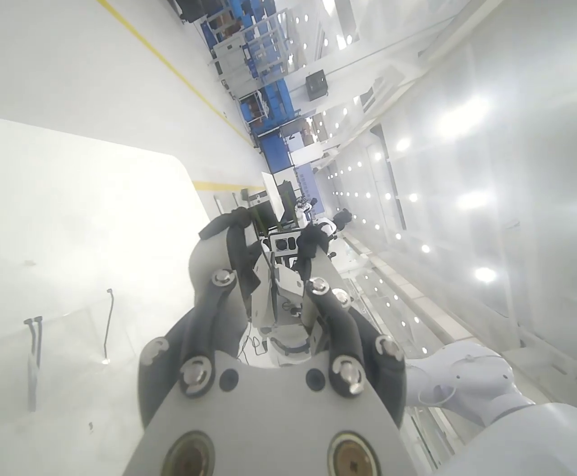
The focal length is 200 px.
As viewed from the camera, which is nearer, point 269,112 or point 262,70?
point 262,70

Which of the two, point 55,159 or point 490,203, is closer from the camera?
point 55,159

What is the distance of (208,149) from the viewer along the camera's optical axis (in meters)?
2.684

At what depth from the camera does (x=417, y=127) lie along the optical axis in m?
4.634

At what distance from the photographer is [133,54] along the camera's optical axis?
69.22 inches

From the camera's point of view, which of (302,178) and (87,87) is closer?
(87,87)

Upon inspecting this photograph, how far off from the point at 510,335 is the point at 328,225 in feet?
14.806

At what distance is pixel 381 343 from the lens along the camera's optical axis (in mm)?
70

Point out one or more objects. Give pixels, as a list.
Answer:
- thin black zip tie [272, 288]

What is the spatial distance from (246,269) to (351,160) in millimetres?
7585

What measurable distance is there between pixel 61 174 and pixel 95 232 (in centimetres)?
9.7

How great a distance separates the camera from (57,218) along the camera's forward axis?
28.2cm

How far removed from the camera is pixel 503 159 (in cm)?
327.9

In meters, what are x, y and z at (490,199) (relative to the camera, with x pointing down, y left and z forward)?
(-0.669, -3.805, 3.587)

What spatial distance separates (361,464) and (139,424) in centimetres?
39.6

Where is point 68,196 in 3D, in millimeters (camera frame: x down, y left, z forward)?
(-61, 315, 304)

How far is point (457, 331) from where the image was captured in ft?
14.840

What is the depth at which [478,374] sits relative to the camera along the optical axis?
0.383m
